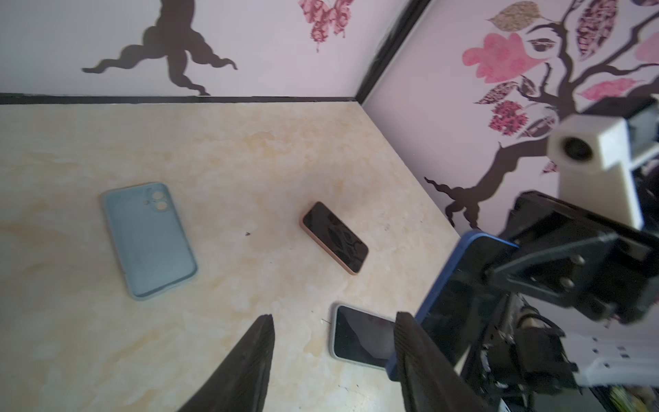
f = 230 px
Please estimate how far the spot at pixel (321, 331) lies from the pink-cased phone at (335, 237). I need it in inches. 6 inches
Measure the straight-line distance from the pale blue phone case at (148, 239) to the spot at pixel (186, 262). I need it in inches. 2 inches
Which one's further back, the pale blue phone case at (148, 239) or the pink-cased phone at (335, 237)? the pink-cased phone
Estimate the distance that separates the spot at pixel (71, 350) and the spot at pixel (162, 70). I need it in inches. 17 inches
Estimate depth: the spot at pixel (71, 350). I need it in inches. 9 inches
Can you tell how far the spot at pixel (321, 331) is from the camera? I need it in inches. 14 inches
